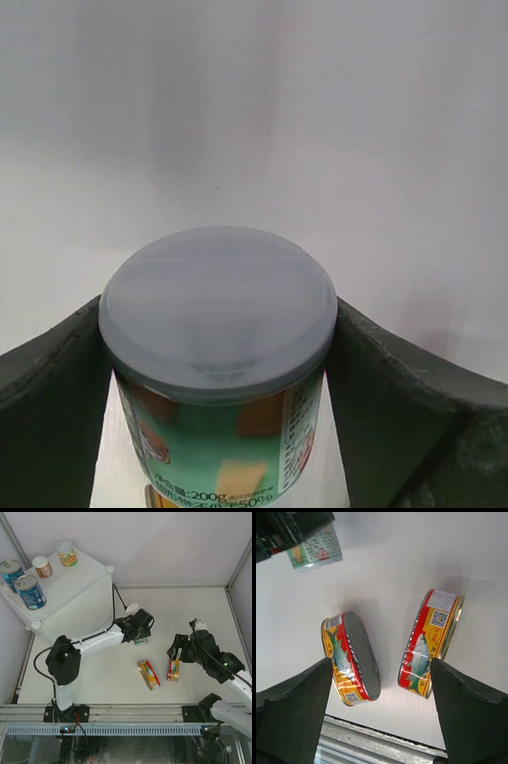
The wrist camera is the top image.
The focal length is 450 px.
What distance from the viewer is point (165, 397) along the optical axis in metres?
0.107

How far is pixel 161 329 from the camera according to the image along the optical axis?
11.2 cm

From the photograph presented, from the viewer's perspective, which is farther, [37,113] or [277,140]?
[277,140]

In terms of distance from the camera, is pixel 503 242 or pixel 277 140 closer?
pixel 277 140

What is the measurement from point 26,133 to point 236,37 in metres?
0.119

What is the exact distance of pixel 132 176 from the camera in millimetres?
231

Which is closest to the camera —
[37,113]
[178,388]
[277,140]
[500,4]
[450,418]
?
[450,418]

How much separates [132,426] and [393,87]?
235 millimetres

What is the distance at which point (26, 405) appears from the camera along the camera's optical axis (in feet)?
0.257

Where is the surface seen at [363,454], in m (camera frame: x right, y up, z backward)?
(0.026, -0.048, -0.107)

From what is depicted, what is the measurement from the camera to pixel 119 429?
0.250 meters

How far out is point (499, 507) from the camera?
0.201 feet

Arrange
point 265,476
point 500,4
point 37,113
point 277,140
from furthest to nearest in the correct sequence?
point 500,4
point 277,140
point 37,113
point 265,476

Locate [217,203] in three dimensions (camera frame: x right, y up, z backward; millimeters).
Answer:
(-20, 28, -247)

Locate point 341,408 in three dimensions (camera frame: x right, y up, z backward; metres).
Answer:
(0.024, -0.043, -0.127)

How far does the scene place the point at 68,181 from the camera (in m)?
0.222

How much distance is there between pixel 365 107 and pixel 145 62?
0.418 ft

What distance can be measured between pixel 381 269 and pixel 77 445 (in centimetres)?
22.0

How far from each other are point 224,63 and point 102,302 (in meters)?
0.165

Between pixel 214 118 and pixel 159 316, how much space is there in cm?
15.2

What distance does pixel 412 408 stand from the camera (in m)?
0.080

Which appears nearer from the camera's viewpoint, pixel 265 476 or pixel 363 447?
pixel 363 447

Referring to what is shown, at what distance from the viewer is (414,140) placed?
277mm
